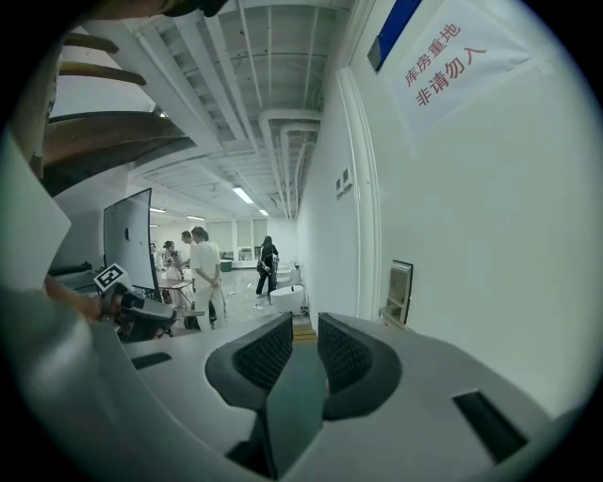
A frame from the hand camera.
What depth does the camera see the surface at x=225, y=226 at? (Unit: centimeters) Somewhere near 416.9 cm.
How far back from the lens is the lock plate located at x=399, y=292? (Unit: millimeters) Its depth is about 311 mm.
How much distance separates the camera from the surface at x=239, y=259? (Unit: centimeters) The surface at x=239, y=259 sits about 430.3 cm away.
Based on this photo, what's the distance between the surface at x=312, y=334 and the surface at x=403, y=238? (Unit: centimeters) That's roughly 198.5 cm.
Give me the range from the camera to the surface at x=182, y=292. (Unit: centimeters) 216.5 cm from the camera.
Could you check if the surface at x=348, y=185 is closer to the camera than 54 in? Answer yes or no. yes
